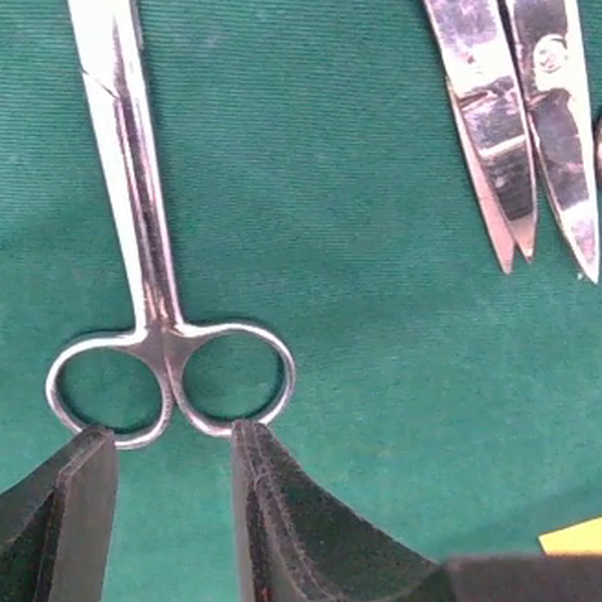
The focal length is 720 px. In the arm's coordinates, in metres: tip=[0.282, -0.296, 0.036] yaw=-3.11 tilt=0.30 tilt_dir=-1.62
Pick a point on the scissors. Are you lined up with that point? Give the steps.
Scissors: pixel (161, 339)
Where the gripper would land: (172, 395)
Gap right in the picture ≈ -0.003 m
Gap up in the picture ≈ 0.014 m
Picture right, in the arm's axes = (cos(yaw), sin(yaw)) = (cos(-3.11), sin(-3.11)) = (-1.000, -0.032)
Picture up, in the arm's axes = (-sin(yaw), cos(yaw)) = (0.032, -1.000)
Move = gap right × picture right + gap up × picture up = -0.003 × (-1.000, -0.032) + 0.014 × (0.032, -1.000) = (0.003, -0.014) m
New position = tip + move = (0.282, -0.296) + (0.003, -0.014) = (0.285, -0.310) m
Length of the move = √(0.003² + (-0.014)²) = 0.014 m
Lined up (within 0.02 m)? 0.014 < 0.02, so yes
